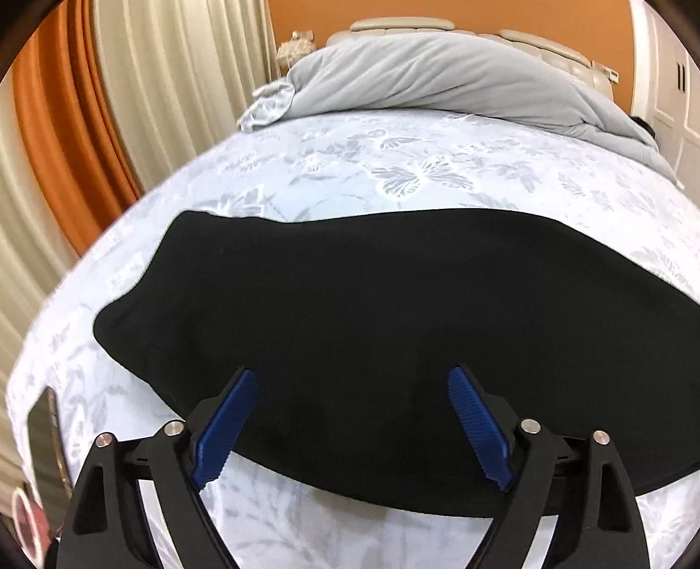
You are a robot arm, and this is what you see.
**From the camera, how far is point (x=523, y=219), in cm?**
about 18.5 centimeters

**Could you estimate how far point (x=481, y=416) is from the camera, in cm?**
about 7.3 centimeters

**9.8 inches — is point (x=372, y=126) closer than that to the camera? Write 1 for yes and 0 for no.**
0

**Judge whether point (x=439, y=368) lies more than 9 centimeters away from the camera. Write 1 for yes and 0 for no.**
1

